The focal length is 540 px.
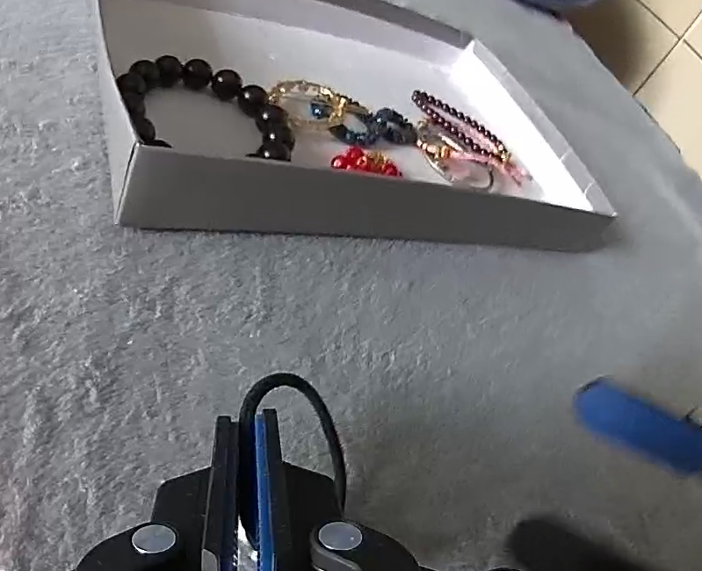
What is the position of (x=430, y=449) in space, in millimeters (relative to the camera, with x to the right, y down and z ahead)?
(28, 55, 178)

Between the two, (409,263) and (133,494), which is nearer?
(133,494)

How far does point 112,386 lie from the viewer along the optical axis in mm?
135

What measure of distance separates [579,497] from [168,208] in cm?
19.8

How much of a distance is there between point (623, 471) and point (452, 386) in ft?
0.369

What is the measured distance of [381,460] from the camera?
166mm

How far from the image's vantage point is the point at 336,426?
0.540ft

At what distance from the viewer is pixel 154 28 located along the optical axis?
252 mm

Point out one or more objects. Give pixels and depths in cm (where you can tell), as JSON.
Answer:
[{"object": "tray", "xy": [337, 225], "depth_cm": 20.8}, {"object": "black cord bracelet", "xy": [320, 414]}]

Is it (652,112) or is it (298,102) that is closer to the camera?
(298,102)

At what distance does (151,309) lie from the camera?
155 mm

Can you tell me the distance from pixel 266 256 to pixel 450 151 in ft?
0.468

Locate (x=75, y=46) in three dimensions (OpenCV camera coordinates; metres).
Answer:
(-0.125, -0.116, 0.215)

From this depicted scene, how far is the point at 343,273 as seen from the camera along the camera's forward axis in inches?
8.14

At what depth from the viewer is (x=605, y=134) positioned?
23.34 inches

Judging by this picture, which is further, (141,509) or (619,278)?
(619,278)

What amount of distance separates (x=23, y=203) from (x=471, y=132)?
28.3 cm

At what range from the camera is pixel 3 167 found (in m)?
0.156
